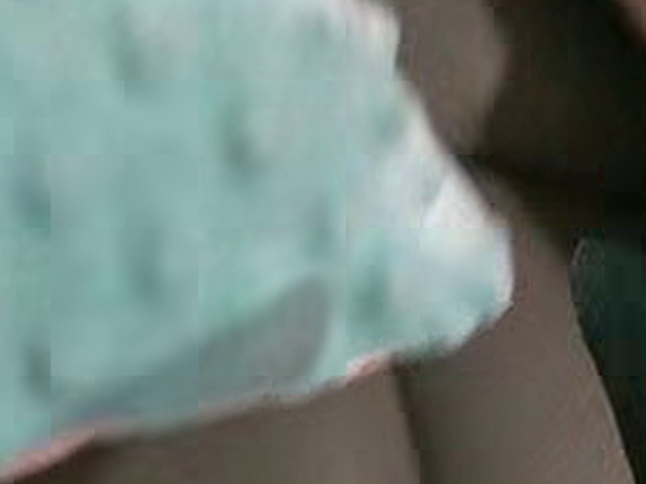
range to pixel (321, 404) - 0.193 m.
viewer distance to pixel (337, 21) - 0.146 m.
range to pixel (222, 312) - 0.148 m.
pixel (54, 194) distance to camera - 0.125 m.
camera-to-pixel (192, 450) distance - 0.183 m.
